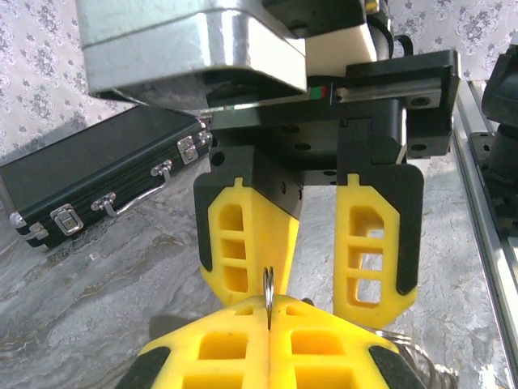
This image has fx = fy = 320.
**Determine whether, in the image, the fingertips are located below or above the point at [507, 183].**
Below.

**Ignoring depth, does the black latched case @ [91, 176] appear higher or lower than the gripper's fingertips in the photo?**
Higher.

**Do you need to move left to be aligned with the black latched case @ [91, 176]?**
Yes.

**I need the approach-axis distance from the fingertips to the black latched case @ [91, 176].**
325 mm.

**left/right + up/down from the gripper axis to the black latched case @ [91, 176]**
Left: 238 mm; down: 90 mm.

